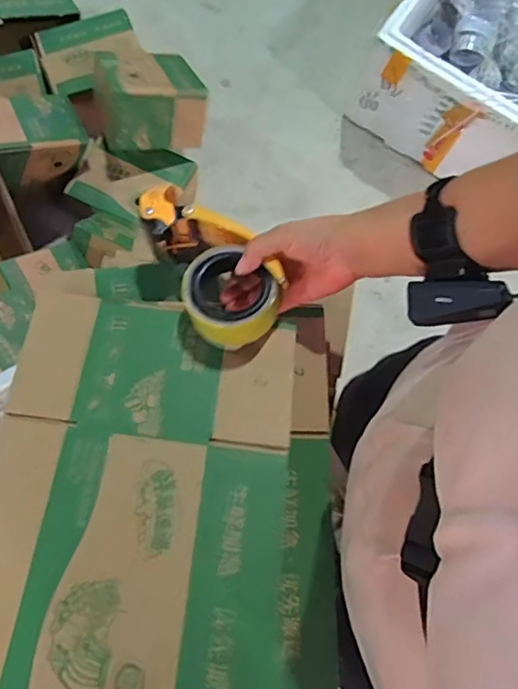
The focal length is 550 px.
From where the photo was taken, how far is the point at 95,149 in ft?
3.831

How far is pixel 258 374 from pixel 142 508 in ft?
0.508

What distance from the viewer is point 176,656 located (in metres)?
0.457

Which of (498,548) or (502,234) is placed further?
(502,234)

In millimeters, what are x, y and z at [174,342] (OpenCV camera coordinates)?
(-86, -8, 534)

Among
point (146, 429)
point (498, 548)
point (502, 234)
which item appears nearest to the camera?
point (498, 548)

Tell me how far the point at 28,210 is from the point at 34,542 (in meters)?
0.999

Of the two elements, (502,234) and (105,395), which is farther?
(105,395)

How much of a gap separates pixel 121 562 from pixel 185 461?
0.093 meters

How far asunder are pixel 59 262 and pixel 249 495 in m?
0.649

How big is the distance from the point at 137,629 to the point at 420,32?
1524 mm

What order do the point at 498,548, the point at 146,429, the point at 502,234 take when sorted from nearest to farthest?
the point at 498,548
the point at 502,234
the point at 146,429

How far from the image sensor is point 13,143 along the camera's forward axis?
99.3 cm

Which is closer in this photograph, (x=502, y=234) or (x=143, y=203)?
(x=502, y=234)

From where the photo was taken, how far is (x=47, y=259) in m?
0.959

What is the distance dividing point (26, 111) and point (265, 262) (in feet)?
2.800

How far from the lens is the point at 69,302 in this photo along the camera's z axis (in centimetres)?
53.7

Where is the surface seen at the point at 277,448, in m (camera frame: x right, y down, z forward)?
(0.011, 0.086, 0.511)

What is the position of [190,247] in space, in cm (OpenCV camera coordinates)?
(-7.6, -10.7, 55.9)

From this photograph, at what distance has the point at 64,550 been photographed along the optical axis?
47.2 centimetres

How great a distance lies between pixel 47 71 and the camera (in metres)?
1.200

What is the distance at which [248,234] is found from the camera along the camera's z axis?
0.505m

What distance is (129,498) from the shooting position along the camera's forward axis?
0.485 meters
